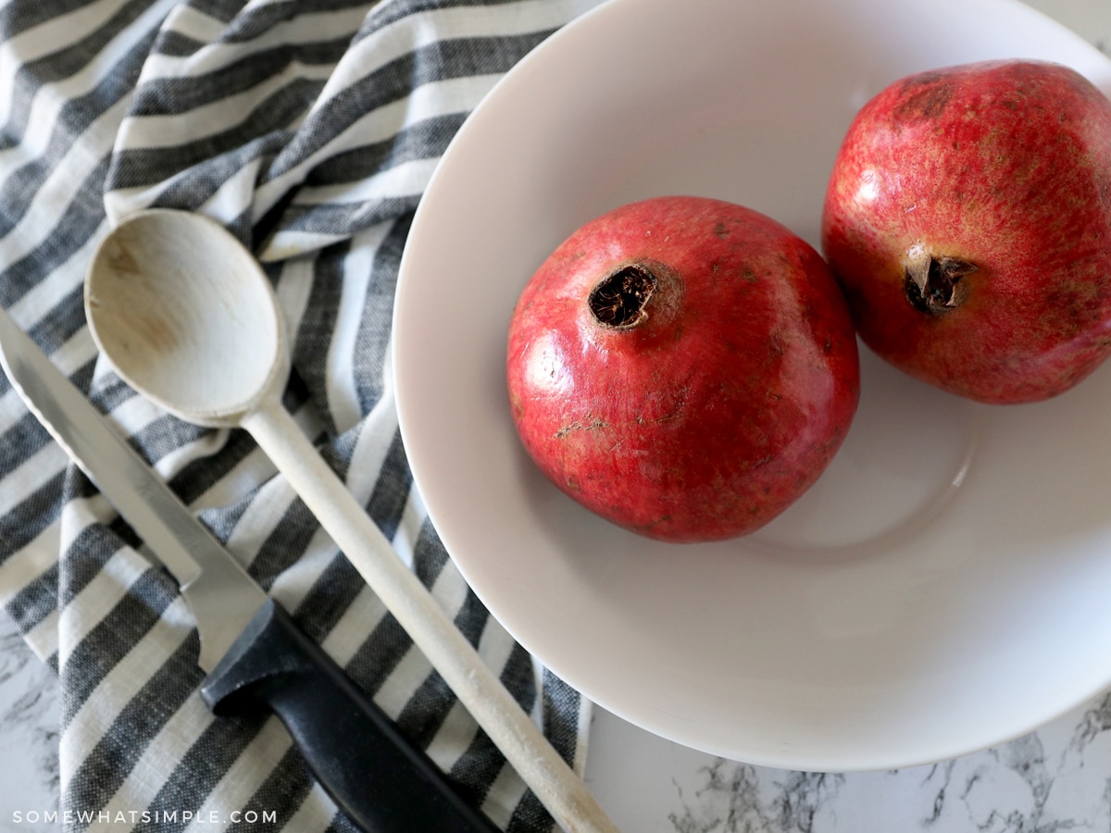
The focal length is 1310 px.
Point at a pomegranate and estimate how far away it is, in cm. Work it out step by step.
Pixel: (683, 366)
Edge pixels: (510, 337), (856, 396)
Span in pixels = sqrt((856 - 510)^2 + (396 - 337)^2) = 351 px
Actual span: about 9.4 cm
Distance from the camera = focal length * actual span / span in pixels = 1310 * 9.4 / 351 = 35.1 cm
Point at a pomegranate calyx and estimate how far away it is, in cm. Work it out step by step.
Pixel: (935, 281)
Edge pixels: (905, 270), (967, 293)
Span in pixels = sqrt((967 - 905)^2 + (293 - 270)^2) = 66 px
Actual span: about 1.7 cm
Distance from the camera = focal length * actual span / span in pixels = 1310 * 1.7 / 66 = 33.7 cm
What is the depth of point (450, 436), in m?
0.390
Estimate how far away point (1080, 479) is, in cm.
40.6
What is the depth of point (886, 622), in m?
0.409
